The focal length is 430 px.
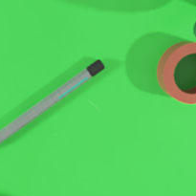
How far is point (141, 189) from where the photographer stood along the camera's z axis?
14.90 inches

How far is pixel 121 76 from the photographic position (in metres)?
0.36

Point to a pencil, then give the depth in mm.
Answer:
(42, 106), 343 mm

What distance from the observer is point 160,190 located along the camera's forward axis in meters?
0.38

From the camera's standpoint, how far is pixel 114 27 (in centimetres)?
34.8

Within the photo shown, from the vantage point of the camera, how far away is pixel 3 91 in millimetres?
345

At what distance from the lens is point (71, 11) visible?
341 mm
